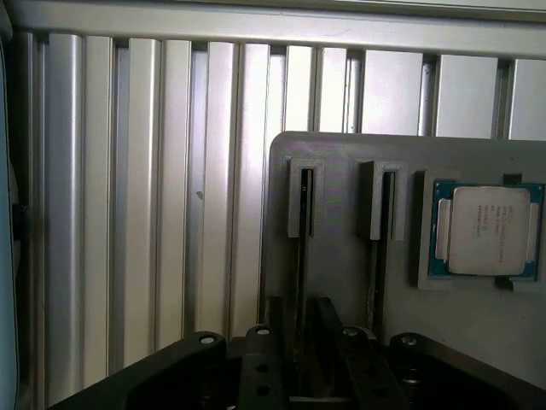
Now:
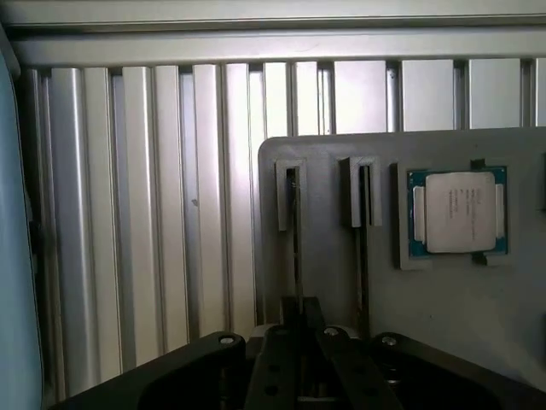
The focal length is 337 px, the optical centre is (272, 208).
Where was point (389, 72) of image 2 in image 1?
[424, 67]
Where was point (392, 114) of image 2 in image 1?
[425, 113]
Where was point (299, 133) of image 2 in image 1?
[320, 128]
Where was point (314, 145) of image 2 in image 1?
[334, 144]
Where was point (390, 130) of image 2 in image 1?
[420, 132]
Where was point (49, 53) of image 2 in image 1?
[48, 16]
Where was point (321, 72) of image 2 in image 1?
[349, 60]
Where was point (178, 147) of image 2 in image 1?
[185, 132]
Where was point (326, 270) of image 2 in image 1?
[336, 280]
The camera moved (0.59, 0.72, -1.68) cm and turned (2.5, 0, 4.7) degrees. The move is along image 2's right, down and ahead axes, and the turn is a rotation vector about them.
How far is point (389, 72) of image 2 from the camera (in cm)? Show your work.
In image 1: (424, 67)
Lens distortion: small
With the camera's turn undone = (424, 67) rotated by (-2.5, 0, -4.7) degrees = (410, 72)
Disparity in x = 410 − 389 = 21 px
Pixels from centre = 410 − 272 = 138 px
Depth = (focal length × move right − pixels from centre × move ahead) ÷ disparity = (337 × 0.59 − 138 × (-1.68)) ÷ 21 = (198.83 − (-231.84)) ÷ 21 = 430.67 ÷ 21 = 20.5 cm
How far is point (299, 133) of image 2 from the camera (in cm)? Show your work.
In image 1: (320, 128)
Lens distortion: small
With the camera's turn undone = (320, 128) rotated by (-2.5, 0, -4.7) degrees = (313, 140)
Disparity in x = 313 − 299 = 14 px
Pixels from centre = 313 − 272 = 41 px
Depth = (focal length × move right − pixels from centre × move ahead) ÷ disparity = (337 × 0.59 − 41 × (-1.68)) ÷ 14 = (198.83 − (-68.88)) ÷ 14 = 267.71 ÷ 14 = 19.1 cm
